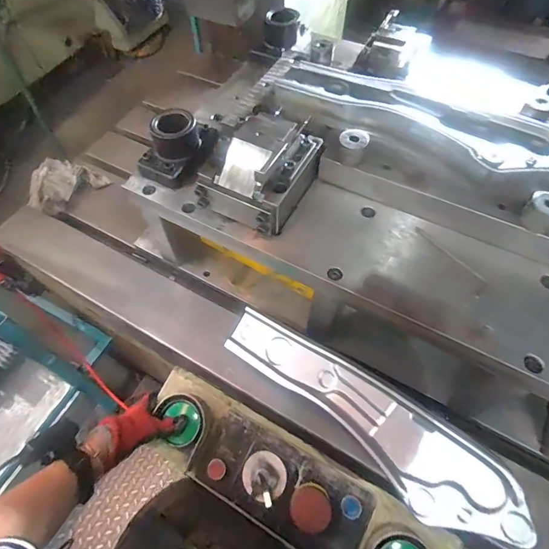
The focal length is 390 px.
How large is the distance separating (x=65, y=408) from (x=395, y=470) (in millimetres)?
912

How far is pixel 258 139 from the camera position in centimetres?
50.3

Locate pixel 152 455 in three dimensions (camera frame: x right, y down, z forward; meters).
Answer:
(-0.250, 0.368, 0.802)

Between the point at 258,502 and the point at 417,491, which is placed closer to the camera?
the point at 417,491

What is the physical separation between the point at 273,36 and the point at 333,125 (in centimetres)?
29.9

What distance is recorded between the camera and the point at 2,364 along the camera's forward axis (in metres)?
1.038

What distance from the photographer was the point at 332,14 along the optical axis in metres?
1.217

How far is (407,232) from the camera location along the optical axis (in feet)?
1.835

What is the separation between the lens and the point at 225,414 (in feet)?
2.193

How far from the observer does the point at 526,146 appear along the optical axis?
1.800 feet

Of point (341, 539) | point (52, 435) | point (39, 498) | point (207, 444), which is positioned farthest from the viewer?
point (207, 444)

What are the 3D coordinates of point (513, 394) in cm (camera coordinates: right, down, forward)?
(32.9, 16.4, 56.9)

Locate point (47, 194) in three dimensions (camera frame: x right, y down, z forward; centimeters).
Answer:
(-50.9, -18.0, 82.8)

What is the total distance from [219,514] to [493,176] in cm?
67.7

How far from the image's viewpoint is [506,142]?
0.555 m

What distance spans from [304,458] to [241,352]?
0.190m

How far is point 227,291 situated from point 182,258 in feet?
0.368

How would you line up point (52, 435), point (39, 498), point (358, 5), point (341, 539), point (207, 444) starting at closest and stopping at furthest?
point (39, 498) < point (52, 435) < point (341, 539) < point (207, 444) < point (358, 5)

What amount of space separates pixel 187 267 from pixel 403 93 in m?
0.486

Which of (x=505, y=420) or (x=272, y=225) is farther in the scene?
(x=505, y=420)

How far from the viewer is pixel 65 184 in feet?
2.784

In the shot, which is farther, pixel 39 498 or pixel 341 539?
pixel 341 539

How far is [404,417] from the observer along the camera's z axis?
1.837 ft
